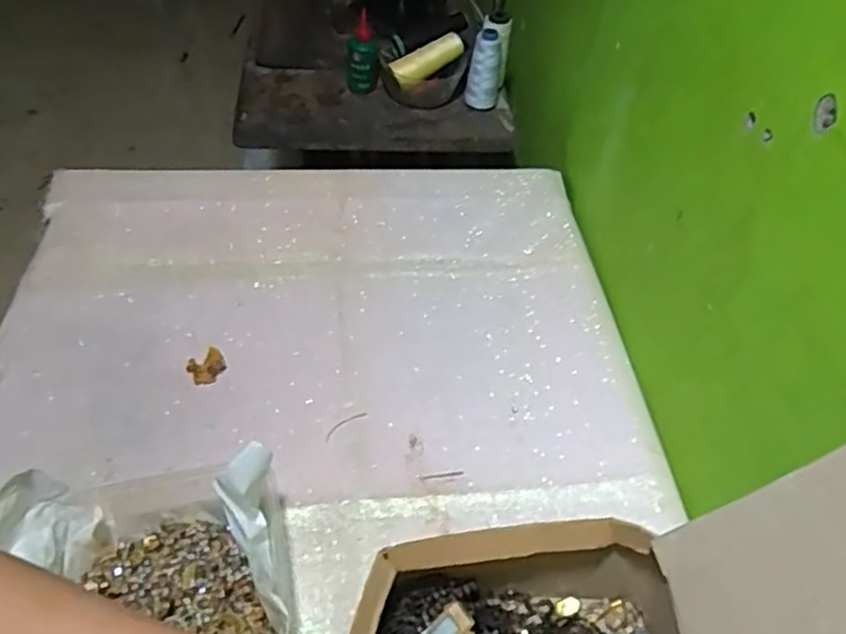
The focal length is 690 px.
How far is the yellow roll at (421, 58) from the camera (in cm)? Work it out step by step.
Edge pixels: (394, 78), (463, 42)
True size ≈ 11.1 cm
Size in the image = √((463 − 394)² + (78 − 42)²) = 78 px
Distance = focal length × true size / size in the image = 690 × 11.1 / 78 = 98.2 cm
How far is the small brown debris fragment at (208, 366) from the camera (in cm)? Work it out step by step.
Edge pixels: (191, 377), (224, 357)
True size ≈ 3.7 cm
Size in the image = √((224 − 191)² + (377 − 357)²) = 39 px
Distance = focal length × true size / size in the image = 690 × 3.7 / 39 = 65.5 cm
